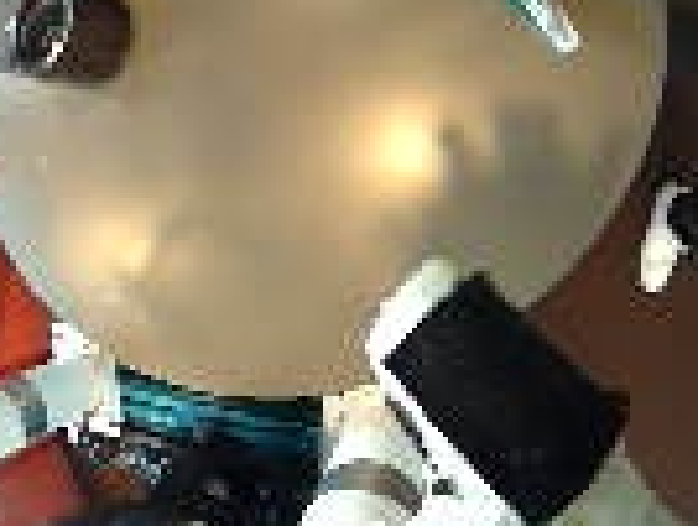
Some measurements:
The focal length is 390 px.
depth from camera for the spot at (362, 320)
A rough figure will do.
35 cm
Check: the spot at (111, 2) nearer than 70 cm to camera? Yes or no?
yes
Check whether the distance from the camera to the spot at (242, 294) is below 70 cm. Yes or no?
yes
